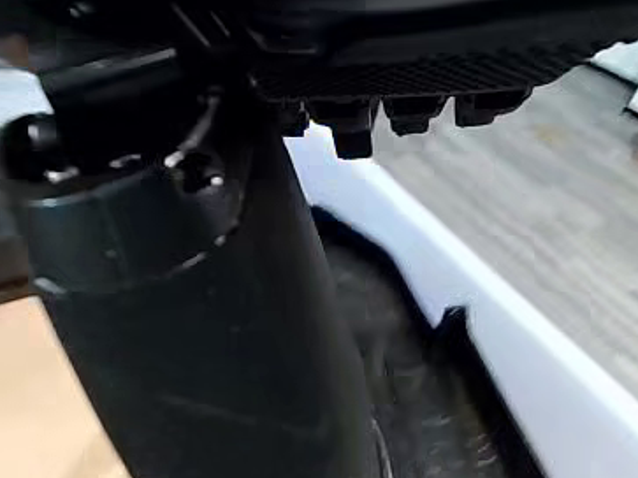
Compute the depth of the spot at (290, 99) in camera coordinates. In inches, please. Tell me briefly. About 2.6 inches.
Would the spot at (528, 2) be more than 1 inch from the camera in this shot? yes
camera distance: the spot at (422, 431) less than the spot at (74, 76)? no
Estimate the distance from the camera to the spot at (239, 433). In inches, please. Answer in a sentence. The depth is 2.9 inches.
